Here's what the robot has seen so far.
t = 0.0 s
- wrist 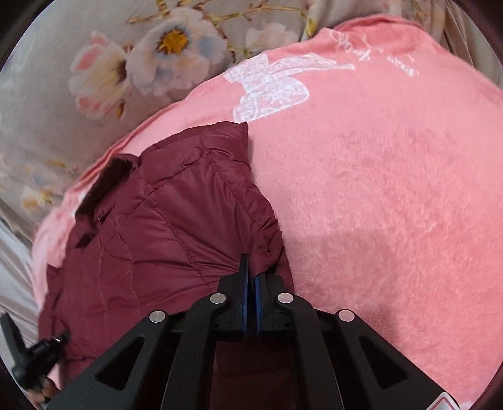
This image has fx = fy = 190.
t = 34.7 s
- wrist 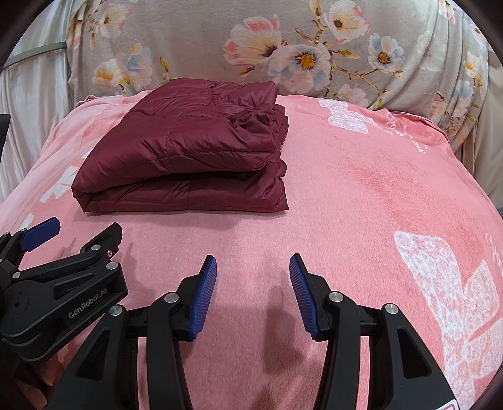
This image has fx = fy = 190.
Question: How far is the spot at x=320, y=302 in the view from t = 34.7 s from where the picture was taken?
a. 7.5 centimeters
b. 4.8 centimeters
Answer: a

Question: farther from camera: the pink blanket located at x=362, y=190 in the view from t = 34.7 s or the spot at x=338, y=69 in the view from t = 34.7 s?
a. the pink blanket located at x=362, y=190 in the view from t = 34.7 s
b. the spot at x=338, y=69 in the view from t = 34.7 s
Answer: b

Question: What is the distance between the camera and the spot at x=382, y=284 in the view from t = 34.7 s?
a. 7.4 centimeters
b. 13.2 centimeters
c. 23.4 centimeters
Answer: b

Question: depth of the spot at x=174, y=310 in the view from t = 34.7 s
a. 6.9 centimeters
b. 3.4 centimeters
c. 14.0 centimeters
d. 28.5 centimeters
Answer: a

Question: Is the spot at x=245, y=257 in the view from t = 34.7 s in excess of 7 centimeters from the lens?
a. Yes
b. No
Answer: a

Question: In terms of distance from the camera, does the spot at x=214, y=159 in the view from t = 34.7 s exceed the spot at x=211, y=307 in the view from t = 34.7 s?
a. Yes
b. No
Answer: a

